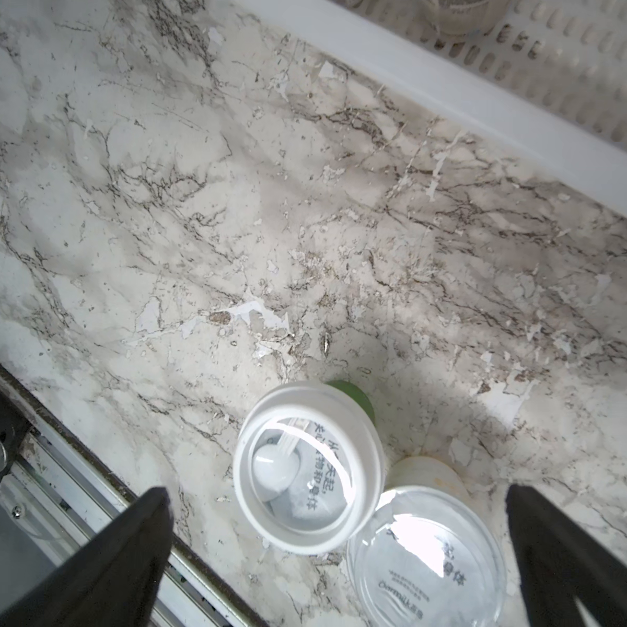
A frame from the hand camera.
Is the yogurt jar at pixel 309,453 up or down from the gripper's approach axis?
down
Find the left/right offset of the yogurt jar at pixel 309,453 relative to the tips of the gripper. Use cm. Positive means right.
-1.1
